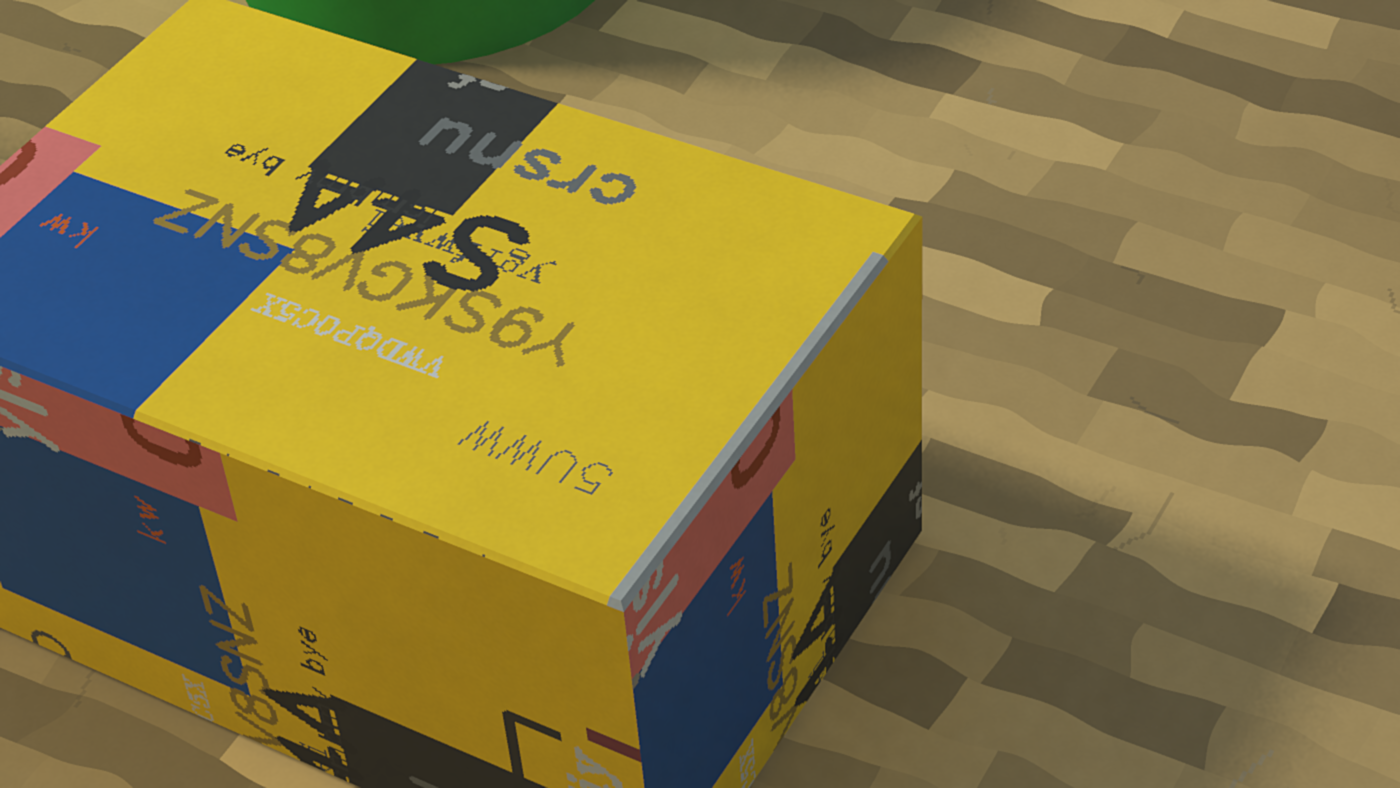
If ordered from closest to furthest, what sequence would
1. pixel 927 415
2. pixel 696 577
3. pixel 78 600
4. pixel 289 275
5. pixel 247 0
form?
pixel 696 577 → pixel 289 275 → pixel 78 600 → pixel 927 415 → pixel 247 0

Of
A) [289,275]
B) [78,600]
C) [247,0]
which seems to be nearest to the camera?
[289,275]

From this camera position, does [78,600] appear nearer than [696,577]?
No

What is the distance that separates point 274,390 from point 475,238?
38 millimetres

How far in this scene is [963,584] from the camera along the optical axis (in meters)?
0.400

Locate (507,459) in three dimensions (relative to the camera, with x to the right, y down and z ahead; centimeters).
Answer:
(-2.4, 0.8, 33.3)

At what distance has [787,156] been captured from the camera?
1.560 ft

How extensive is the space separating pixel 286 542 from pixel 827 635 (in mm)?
83

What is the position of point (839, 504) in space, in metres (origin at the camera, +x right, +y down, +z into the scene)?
(0.019, 0.015, 0.370)

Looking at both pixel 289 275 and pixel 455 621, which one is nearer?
pixel 455 621

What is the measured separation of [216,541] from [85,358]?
0.030 m

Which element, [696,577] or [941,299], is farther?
[941,299]

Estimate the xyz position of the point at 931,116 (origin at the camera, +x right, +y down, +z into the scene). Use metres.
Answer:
(0.042, -0.050, 0.481)

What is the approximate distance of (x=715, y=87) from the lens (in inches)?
19.34

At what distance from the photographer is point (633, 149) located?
0.376 meters

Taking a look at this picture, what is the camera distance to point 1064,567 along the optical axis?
401 mm

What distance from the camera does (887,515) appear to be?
0.390 meters

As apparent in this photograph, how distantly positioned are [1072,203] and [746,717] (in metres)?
0.138

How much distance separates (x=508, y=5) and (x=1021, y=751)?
7.53 inches

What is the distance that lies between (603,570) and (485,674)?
0.100 feet

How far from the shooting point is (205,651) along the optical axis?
1.229ft

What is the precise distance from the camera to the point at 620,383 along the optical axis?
0.341 m

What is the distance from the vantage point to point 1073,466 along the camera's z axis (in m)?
0.416
